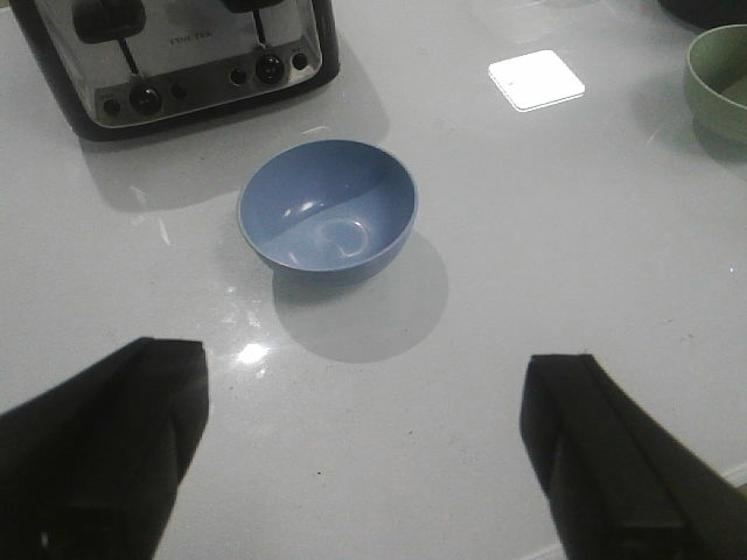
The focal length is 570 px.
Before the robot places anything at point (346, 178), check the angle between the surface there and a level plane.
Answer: 60°.
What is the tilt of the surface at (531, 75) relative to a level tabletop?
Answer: 0°.
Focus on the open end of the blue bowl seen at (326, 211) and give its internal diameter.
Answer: 12.9 cm.
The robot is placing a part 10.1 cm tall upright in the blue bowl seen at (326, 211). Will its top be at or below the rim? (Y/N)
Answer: N.
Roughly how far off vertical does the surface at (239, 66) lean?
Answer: 22°.
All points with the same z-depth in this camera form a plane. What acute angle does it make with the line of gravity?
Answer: 54°.
